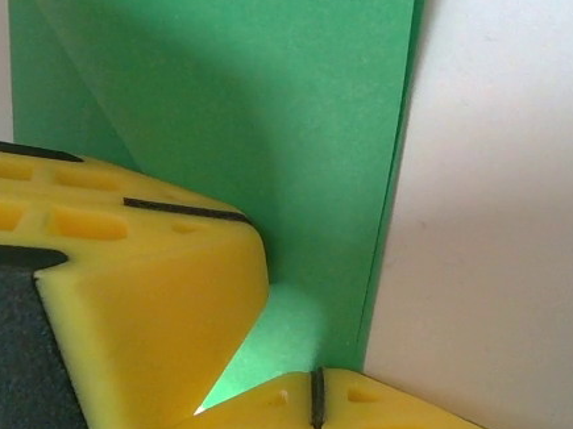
Cam view up-or-down from the tool axis for the paper seen at (229, 58): Up.
forward fingertip travel left to the paper seen at (229, 58): 0.019 metres.
lateral gap from the gripper to the paper seen at (229, 58): Left: 0.015 metres.
